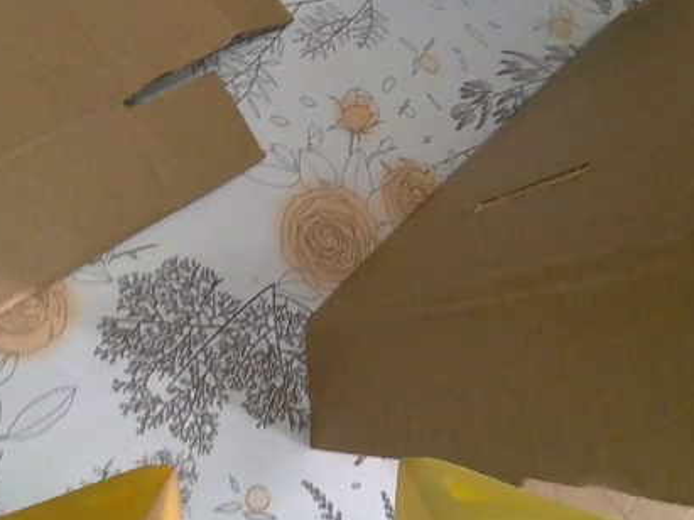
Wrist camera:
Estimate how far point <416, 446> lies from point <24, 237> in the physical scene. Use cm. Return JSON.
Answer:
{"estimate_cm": 12.2}
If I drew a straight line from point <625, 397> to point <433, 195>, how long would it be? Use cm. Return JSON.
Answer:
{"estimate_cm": 16.3}
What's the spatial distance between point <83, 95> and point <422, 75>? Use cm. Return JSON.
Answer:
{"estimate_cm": 14.3}
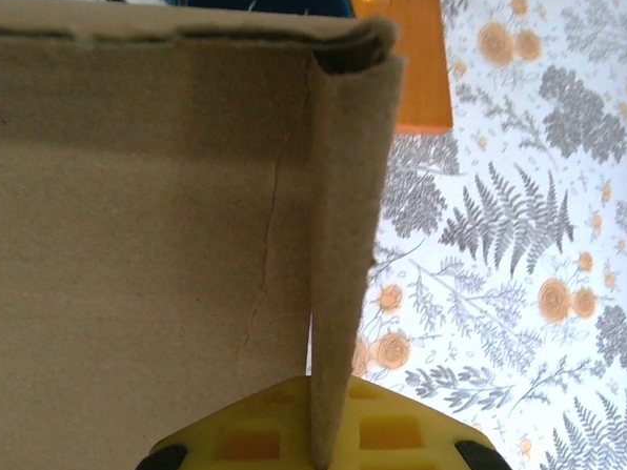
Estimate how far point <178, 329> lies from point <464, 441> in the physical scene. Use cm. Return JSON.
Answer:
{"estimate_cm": 8.9}
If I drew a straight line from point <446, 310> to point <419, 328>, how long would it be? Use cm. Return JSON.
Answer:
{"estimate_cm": 2.9}
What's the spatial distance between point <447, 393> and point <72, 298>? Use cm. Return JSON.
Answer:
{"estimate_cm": 28.9}
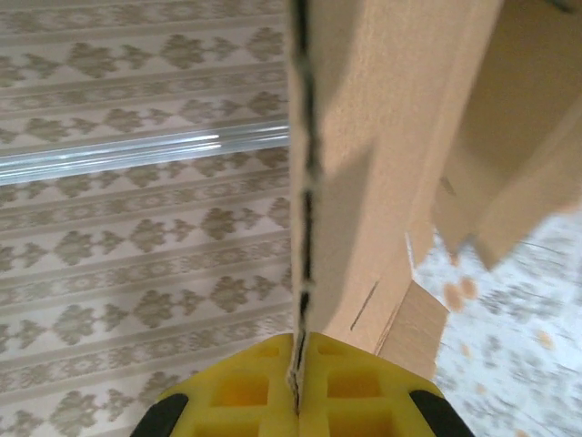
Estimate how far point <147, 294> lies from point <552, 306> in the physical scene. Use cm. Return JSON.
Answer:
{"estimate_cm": 59.9}
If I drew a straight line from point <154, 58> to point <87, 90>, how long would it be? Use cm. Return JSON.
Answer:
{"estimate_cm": 13.0}
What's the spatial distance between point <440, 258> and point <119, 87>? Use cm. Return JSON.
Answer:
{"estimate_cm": 57.4}
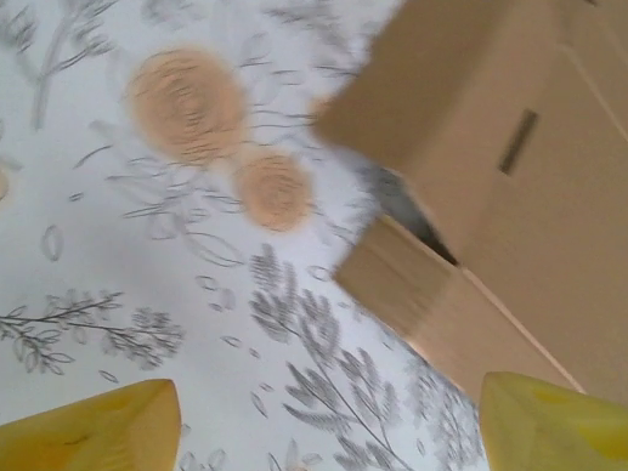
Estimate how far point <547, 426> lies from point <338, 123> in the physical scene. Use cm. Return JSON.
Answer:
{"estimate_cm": 14.1}
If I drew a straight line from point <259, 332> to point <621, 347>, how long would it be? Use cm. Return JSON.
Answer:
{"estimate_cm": 19.7}
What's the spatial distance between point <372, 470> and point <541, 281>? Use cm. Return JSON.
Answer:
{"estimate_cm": 11.3}
